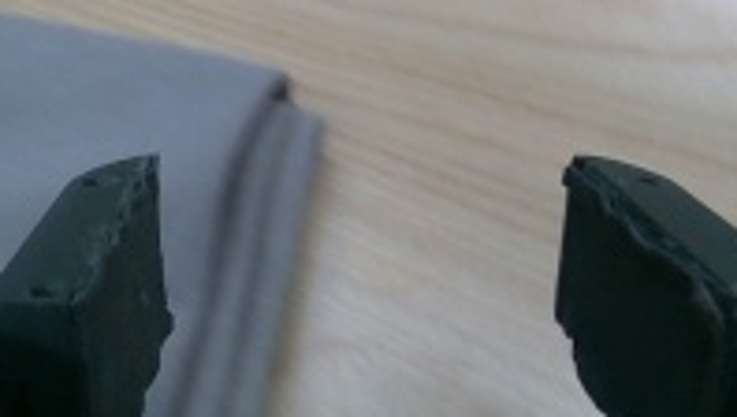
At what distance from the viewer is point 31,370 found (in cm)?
6.9

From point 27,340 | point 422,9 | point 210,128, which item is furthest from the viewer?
point 422,9

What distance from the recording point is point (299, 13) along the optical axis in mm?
192

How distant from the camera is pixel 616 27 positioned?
18.7 centimetres

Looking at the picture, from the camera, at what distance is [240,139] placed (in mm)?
168

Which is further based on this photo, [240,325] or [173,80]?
[173,80]

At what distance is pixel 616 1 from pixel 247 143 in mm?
92

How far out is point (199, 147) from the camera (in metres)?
0.165

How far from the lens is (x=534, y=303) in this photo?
0.512 ft

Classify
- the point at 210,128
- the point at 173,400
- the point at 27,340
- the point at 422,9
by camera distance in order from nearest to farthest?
1. the point at 27,340
2. the point at 173,400
3. the point at 210,128
4. the point at 422,9

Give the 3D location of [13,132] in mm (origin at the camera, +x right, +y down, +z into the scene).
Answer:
(-76, -16, 166)

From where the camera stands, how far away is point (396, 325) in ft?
0.506

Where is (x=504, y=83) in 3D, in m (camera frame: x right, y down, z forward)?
(0.029, -0.028, 0.180)

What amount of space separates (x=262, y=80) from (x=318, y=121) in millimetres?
15

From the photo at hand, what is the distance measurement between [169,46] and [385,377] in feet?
0.283

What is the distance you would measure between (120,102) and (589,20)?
0.107 m

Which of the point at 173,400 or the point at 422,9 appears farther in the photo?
the point at 422,9

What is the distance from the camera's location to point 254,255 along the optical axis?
159 mm

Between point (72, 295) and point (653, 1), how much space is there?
6.37 inches

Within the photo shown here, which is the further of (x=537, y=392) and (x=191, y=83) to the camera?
(x=191, y=83)

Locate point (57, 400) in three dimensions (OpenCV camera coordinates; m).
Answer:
(-0.027, 0.017, 0.070)

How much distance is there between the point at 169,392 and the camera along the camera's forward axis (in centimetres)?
14.3

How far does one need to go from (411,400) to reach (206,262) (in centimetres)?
4.6
